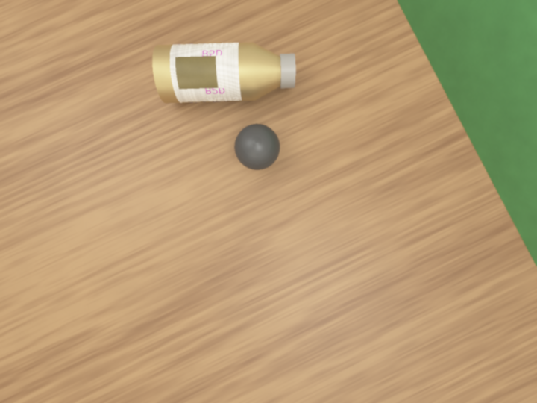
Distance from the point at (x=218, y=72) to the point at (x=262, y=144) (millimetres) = 72
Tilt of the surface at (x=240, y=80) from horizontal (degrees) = 40
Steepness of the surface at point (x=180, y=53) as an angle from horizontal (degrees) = 17
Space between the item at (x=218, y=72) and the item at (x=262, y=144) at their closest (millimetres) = 24
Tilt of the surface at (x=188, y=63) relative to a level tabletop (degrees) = 7
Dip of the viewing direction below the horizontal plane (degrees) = 86
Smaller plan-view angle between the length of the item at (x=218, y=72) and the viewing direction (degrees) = 88
